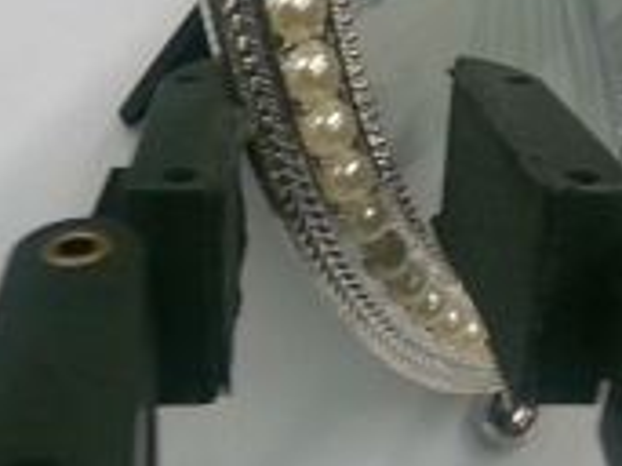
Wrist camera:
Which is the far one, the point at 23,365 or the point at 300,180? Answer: The point at 300,180.
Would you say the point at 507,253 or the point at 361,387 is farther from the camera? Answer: The point at 361,387.
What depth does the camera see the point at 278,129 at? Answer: 9.3 cm.
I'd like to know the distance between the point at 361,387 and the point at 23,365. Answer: 11.3 cm.
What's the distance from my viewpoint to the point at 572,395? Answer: 8.6 cm.
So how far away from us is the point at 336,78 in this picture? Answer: 9.3 cm.
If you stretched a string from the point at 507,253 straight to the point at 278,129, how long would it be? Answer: 3.0 cm.
